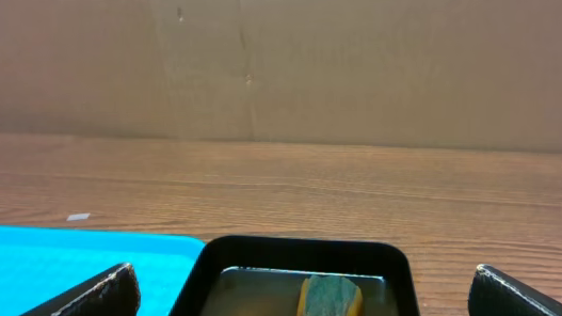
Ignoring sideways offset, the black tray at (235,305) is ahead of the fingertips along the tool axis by 15.2 cm.
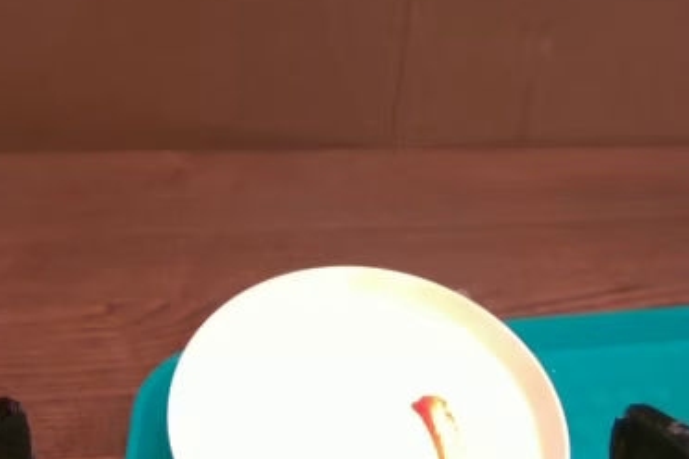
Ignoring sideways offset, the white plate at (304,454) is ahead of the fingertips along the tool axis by 13.6 cm.
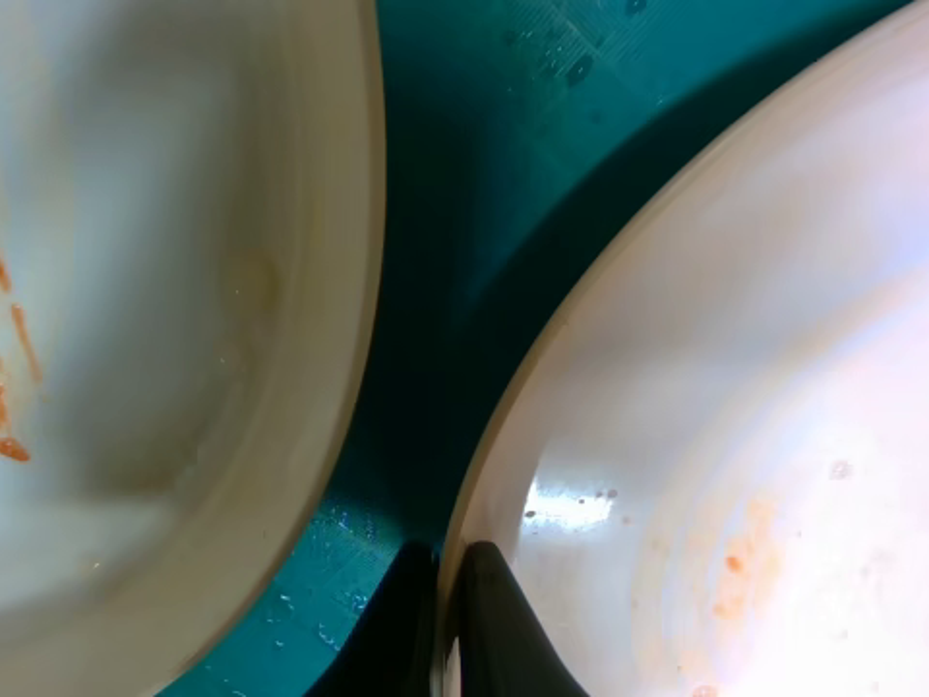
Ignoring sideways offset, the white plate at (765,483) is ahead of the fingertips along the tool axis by 0.6 cm.
